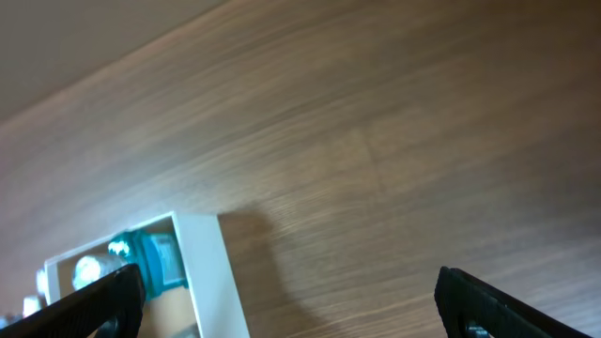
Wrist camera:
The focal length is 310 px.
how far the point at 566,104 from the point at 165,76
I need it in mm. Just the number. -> 554
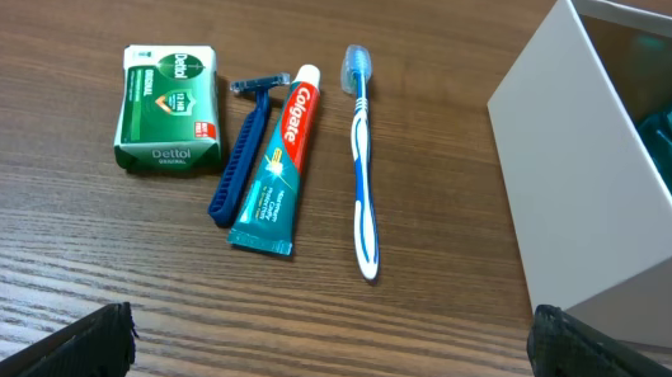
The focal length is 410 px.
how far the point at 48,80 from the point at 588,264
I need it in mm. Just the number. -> 337
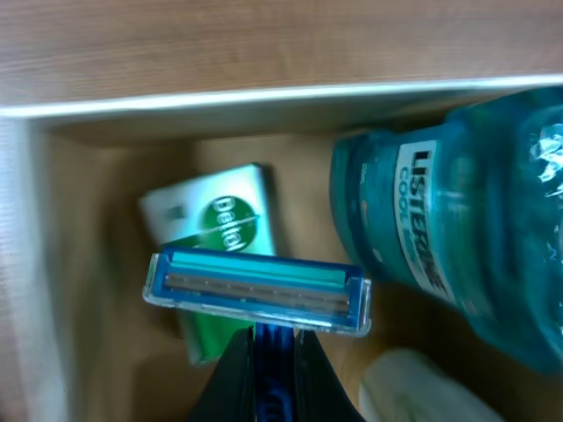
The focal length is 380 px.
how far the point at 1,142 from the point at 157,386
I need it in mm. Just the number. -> 150
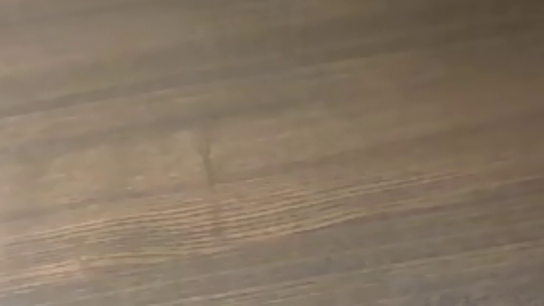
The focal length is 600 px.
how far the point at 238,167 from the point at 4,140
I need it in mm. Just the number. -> 157
